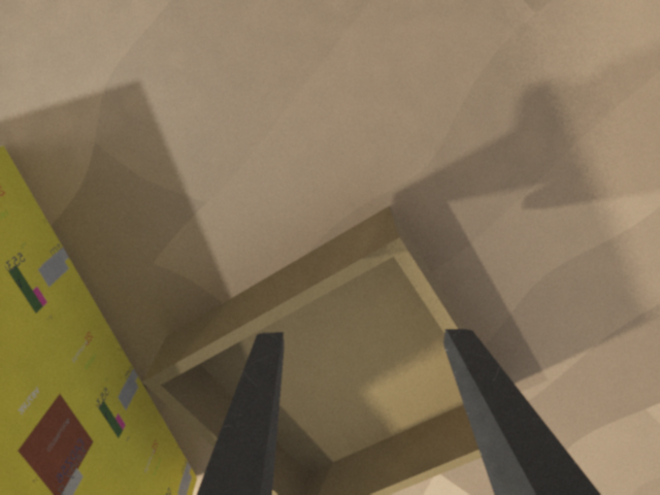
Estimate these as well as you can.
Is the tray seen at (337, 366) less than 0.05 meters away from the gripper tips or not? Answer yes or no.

No.

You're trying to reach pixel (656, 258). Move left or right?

Right.

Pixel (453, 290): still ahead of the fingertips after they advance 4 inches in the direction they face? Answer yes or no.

No.

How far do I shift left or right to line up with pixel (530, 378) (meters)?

Right: 0.074 meters.

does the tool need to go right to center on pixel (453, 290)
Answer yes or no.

Yes.

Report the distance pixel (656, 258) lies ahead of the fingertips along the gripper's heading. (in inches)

2.1 inches.

